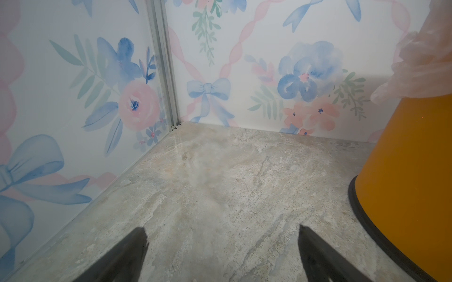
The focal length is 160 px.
the orange bin seen at (401,188) side-to-side offset from the fingertips: Right 20.4 cm.
remaining stroke from fingertips to the orange bin seen at (401,188): 7.7 cm.
